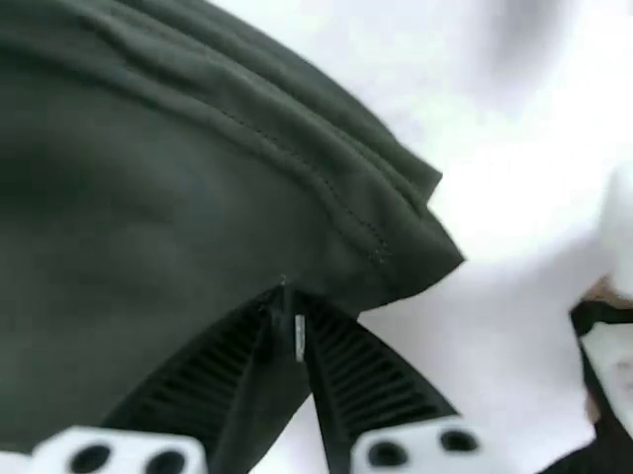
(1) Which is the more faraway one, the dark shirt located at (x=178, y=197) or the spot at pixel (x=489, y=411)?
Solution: It's the spot at pixel (x=489, y=411).
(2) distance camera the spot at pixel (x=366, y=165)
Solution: It's roughly 12.2 centimeters from the lens.
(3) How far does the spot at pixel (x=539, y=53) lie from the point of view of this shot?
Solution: The spot at pixel (x=539, y=53) sits about 11.2 centimeters away.
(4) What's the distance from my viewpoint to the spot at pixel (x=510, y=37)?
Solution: Close to 11.1 centimeters.
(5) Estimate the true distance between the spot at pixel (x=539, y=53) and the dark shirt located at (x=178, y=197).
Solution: My estimate is 10.3 centimeters.
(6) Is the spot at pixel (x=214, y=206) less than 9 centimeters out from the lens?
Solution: Nope
